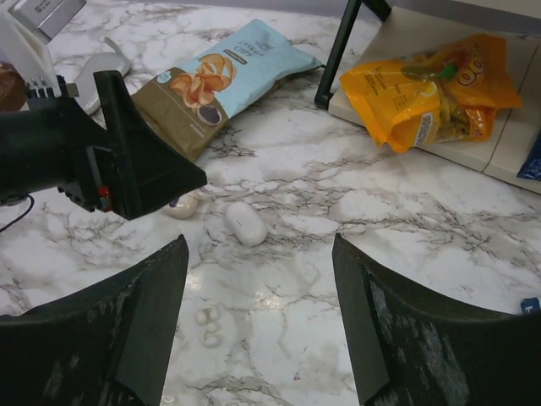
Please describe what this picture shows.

The picture shows black robotic grippers over a white marbled surface with a blue and brown snack bag, a yellow-orange bag on a pale rack, and a few small pale objects.

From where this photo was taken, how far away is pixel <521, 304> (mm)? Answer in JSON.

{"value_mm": 366}

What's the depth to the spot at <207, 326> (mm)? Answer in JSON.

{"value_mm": 402}

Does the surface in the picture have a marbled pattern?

Yes, the surface has a marbled pattern.

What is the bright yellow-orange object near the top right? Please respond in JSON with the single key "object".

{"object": "snack bag"}

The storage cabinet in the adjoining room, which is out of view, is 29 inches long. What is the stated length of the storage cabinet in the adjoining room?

29 inches

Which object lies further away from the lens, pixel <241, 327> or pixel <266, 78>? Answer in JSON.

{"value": "pixel <266, 78>"}

